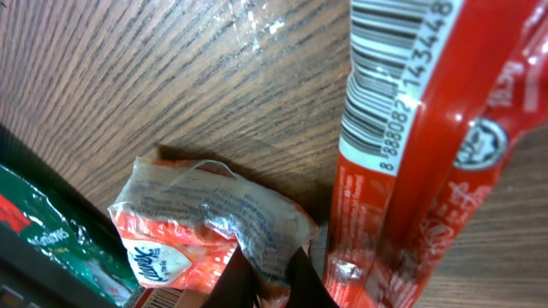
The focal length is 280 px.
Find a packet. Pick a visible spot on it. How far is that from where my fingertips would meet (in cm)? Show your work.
Where the fingertips would meet: pixel (270, 255), depth: about 9.5 cm
Packet: pixel (189, 210), depth: about 8.4 cm
Forward = object depth - fingertip depth = 8.4 - 9.5 = -1.1 cm
Right of the fingertips: about -2.5 cm
Down from the fingertips: about -1.7 cm
Total distance = sqrt(forward^2 + right^2 + down^2) = sqrt((-1.1)^2 + (-2.5)^2 + (-1.7)^2) = 3.2 cm
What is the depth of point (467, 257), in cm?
7.8
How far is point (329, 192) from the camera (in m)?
0.083
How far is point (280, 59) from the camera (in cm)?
6.3
